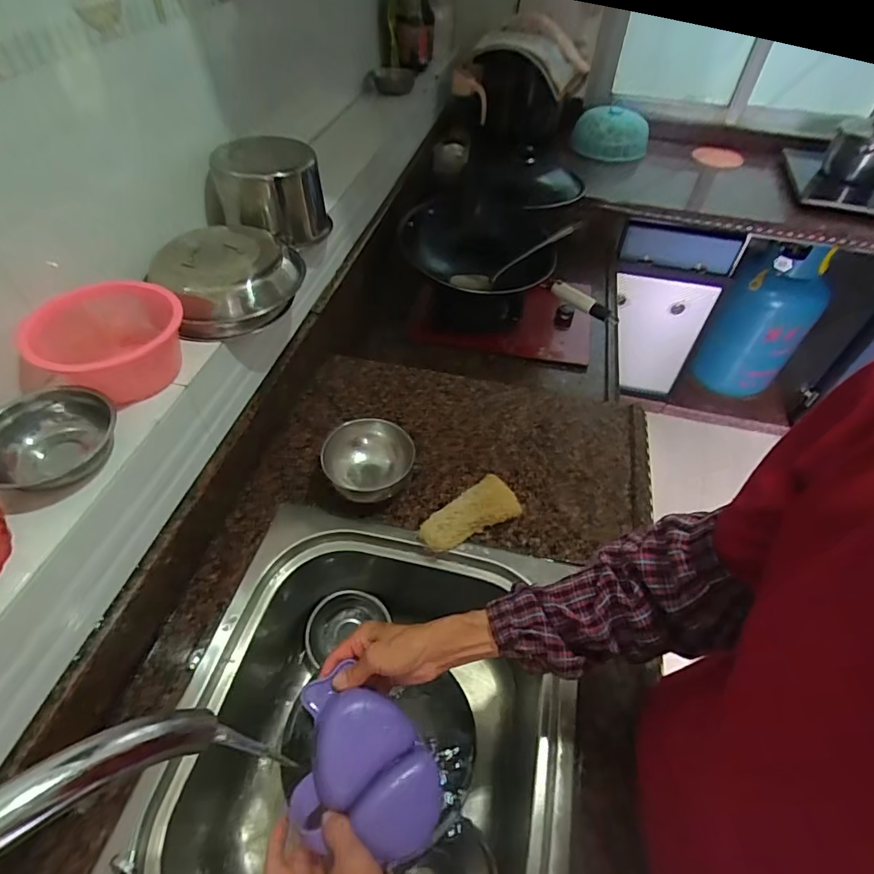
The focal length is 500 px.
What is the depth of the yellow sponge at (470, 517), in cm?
67.4
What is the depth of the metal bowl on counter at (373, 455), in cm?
69.9
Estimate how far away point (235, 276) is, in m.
0.622
